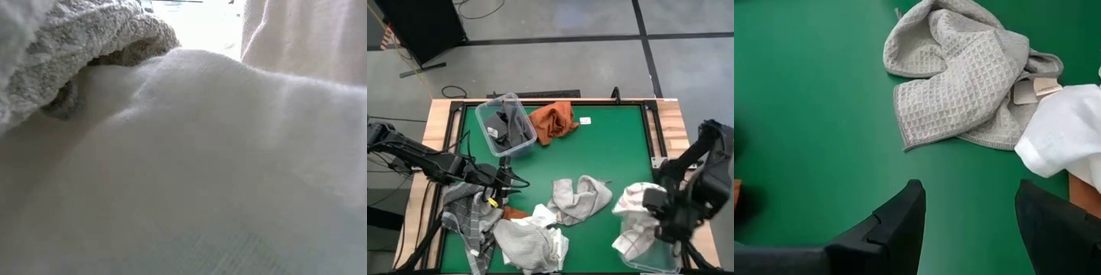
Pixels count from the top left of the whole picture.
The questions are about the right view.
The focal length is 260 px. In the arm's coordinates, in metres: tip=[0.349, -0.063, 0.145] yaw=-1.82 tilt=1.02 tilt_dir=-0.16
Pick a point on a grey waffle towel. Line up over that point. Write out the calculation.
Grey waffle towel: pixel (959, 73)
Spot straight below the gripper: (980, 271)
Offset right in the picture: about -0.006 m
Offset up in the picture: about 0.181 m
Picture right, in the arm's axes = (cos(yaw), sin(yaw)) = (cos(-1.82), sin(-1.82)) = (-0.247, -0.969)
Picture up, in the arm's axes = (-sin(yaw), cos(yaw)) = (0.969, -0.247)
Move = offset right * picture right + offset up * picture up = -0.006 * (-0.247, -0.969) + 0.181 * (0.969, -0.247) = (0.177, -0.039) m
Goal = tip + move = (0.349, -0.063) + (0.177, -0.039) = (0.526, -0.102) m
Length of the move = sqrt(0.177^2 + (-0.039)^2) = 0.181 m
Lined up before moving (within 0.02 m)? 0.181 >= 0.02, so no
